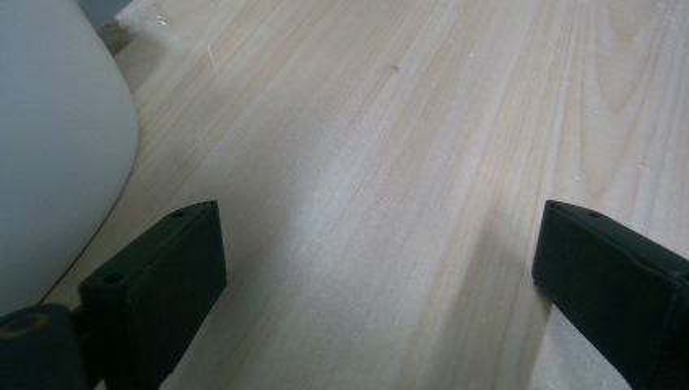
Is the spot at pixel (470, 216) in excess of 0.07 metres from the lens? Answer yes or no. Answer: yes
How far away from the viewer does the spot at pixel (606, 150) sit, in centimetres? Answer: about 12.3 centimetres
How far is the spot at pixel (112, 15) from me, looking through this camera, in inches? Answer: about 4.8 inches
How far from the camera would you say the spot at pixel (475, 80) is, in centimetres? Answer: about 13.7 centimetres
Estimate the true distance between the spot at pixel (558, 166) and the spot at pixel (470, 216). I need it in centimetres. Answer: about 3.8 centimetres
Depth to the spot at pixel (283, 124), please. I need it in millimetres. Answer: about 125 millimetres
